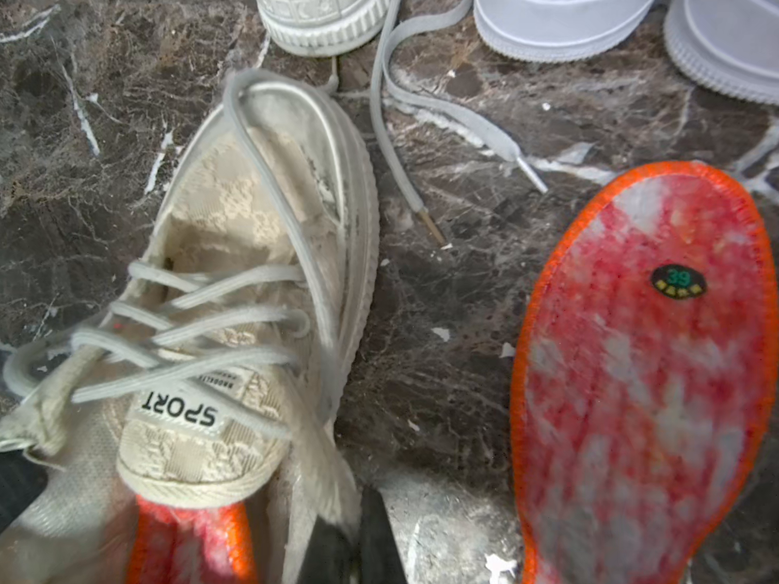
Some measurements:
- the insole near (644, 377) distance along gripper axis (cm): 3.4
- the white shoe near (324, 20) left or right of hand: left
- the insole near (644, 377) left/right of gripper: right
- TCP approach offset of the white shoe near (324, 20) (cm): 14.2
